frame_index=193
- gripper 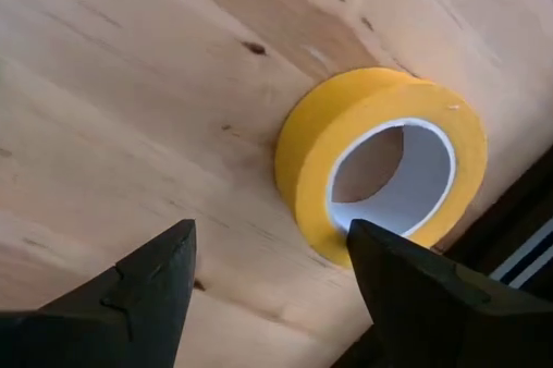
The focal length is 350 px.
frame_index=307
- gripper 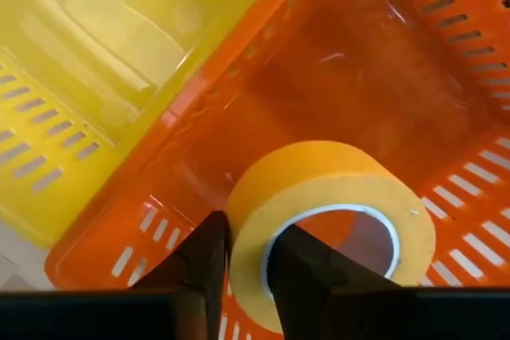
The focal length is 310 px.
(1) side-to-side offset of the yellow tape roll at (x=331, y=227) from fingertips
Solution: right by 4.1 centimetres
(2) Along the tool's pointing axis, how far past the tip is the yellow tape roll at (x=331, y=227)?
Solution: 2.7 centimetres
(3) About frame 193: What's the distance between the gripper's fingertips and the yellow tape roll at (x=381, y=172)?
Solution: 5.1 centimetres
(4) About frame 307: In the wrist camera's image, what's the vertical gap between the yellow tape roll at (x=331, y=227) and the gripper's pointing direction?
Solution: down by 1.8 centimetres
